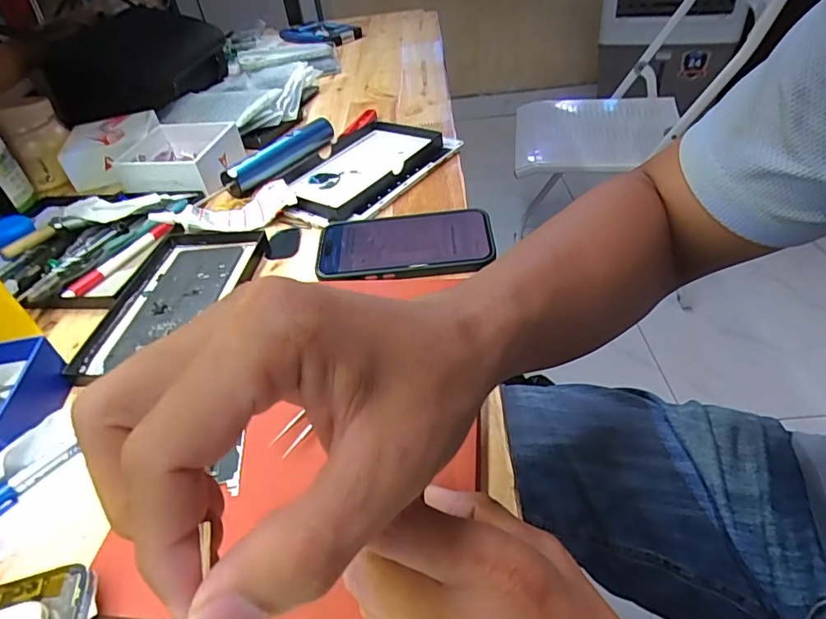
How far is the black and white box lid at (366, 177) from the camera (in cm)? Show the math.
Edge pixels: (304, 212), (416, 127)
Physical size across the line of sight ≈ 15.3 cm
Size in pixels = √((416 − 304)² + (212 − 127)²) = 141 px
Focal length ≈ 510 px
Distance from the camera = focal length × physical size / size in pixels = 510 × 15.3 / 141 = 55.3 cm
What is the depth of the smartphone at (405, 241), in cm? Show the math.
Edge pixels: (316, 256), (493, 237)
Physical size across the line of sight ≈ 15.2 cm
Size in pixels = √((493 − 316)² + (256 − 237)²) = 178 px
Distance from the camera = focal length × physical size / size in pixels = 510 × 15.2 / 178 = 43.6 cm
